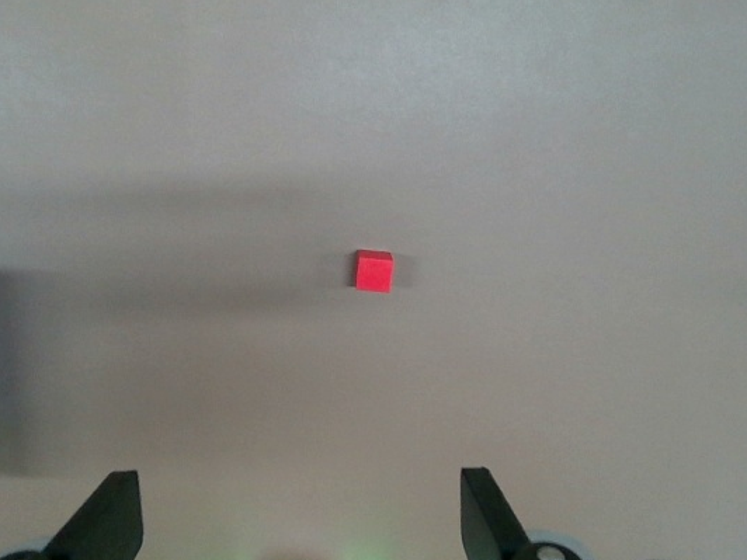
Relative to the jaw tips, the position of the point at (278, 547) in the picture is lower.
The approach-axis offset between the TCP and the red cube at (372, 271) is 39.3 cm.
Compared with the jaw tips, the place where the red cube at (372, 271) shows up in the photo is higher.
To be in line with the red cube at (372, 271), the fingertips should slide 5.1 cm to the right.
